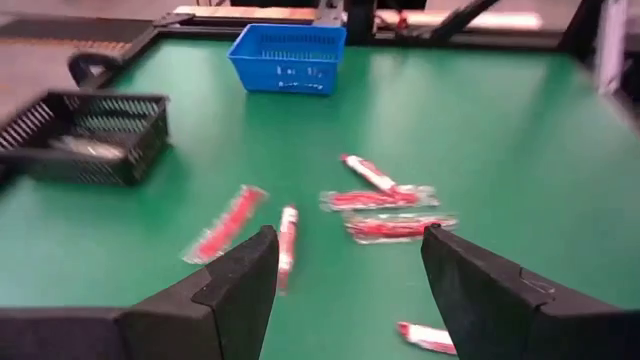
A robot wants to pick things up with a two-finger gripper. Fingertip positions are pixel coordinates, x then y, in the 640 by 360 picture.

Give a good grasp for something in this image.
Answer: [[359, 186], [383, 170]]

